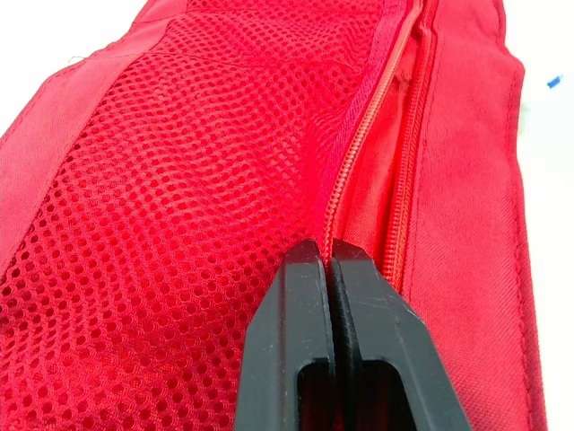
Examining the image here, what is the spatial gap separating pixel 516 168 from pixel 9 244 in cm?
16.2

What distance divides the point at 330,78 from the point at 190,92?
0.05 meters

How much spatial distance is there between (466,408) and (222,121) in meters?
0.11

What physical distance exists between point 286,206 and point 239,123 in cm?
3.9

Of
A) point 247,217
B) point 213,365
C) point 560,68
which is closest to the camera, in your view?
point 213,365

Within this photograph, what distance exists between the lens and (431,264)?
9.6 cm

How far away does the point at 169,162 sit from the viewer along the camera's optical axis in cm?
11.6

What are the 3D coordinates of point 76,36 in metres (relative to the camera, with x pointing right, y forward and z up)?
(-0.108, 0.178, 0.091)

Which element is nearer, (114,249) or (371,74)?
(114,249)

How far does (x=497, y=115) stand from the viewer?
12.8cm

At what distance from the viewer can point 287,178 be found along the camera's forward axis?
11.6 cm

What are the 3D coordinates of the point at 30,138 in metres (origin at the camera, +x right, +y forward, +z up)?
(-0.095, 0.129, 0.028)

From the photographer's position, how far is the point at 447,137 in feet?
0.39

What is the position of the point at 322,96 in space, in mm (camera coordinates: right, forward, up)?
(13, 130, 44)

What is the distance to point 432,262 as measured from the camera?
9.7cm

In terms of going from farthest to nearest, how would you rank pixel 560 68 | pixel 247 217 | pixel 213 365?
1. pixel 560 68
2. pixel 247 217
3. pixel 213 365

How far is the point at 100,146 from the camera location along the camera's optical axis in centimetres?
11.8

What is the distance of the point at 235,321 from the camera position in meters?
0.09

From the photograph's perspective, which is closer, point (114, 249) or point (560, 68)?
point (114, 249)

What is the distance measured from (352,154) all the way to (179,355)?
73mm

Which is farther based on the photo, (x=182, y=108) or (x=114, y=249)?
(x=182, y=108)

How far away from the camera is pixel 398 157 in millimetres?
114

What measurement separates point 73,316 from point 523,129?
6.35 inches
